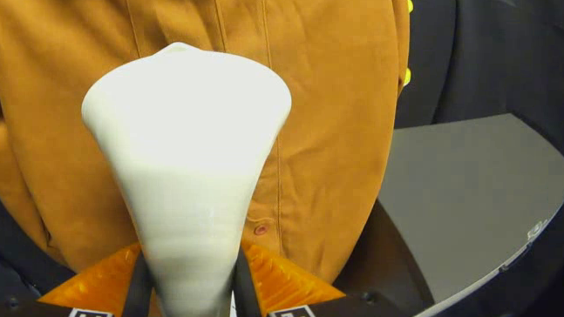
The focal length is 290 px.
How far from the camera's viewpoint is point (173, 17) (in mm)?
161

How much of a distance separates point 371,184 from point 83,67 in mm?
282

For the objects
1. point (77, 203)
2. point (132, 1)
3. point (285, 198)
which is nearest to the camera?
point (132, 1)

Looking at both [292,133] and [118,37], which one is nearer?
[118,37]

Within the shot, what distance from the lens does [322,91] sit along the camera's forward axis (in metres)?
0.23

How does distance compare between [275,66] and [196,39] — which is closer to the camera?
[196,39]

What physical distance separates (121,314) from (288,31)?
21.7cm

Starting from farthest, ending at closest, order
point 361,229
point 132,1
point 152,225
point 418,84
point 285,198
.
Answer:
point 418,84, point 361,229, point 285,198, point 132,1, point 152,225

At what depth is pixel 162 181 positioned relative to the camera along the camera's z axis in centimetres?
10.7

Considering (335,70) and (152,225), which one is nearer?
(152,225)

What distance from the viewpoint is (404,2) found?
0.728 ft

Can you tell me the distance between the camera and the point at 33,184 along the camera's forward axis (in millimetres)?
178

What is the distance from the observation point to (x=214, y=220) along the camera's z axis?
0.12 meters

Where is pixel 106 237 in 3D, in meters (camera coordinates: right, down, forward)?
(-0.159, 0.093, 0.227)

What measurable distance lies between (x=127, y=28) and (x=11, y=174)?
19.0 centimetres

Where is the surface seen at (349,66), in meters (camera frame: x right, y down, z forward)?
(0.060, -0.083, 0.222)

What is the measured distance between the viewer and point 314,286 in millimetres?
102

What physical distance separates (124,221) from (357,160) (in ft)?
0.73

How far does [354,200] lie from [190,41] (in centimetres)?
22.7

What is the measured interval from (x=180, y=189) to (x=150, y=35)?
133 millimetres

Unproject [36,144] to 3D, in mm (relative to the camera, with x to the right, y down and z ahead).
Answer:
(-191, -7, 164)

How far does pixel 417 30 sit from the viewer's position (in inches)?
29.09

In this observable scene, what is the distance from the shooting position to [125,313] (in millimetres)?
71
